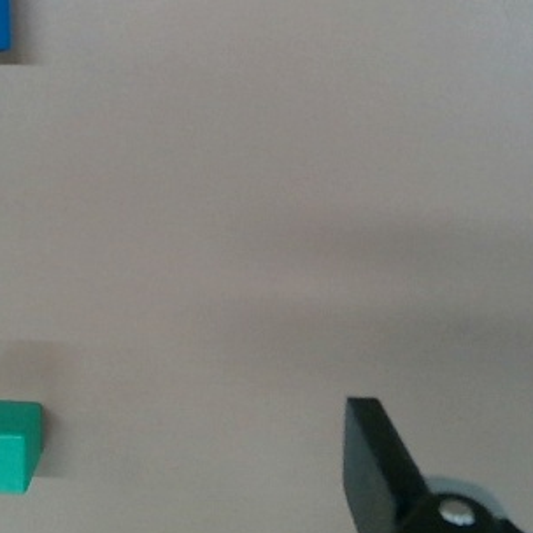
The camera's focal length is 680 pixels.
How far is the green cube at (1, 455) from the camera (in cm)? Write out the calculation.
Real size ≈ 6.8 cm
Endpoints: (1, 400), (1, 493)
Size in the image = 493 - 400 = 93 px
Depth = focal length · real size / size in the image = 680 · 6.8 / 93 = 49.7 cm
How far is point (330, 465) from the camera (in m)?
0.559
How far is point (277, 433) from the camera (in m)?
0.554
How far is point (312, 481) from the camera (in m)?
0.561
